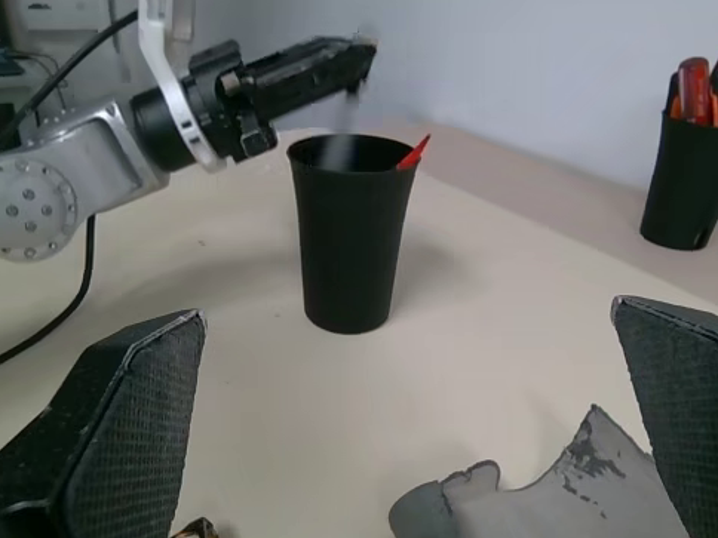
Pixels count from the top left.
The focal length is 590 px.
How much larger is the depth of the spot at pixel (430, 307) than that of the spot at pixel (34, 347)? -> 65 mm.
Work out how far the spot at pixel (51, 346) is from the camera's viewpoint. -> 358 mm.
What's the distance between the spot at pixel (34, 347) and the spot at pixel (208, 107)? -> 183 mm.
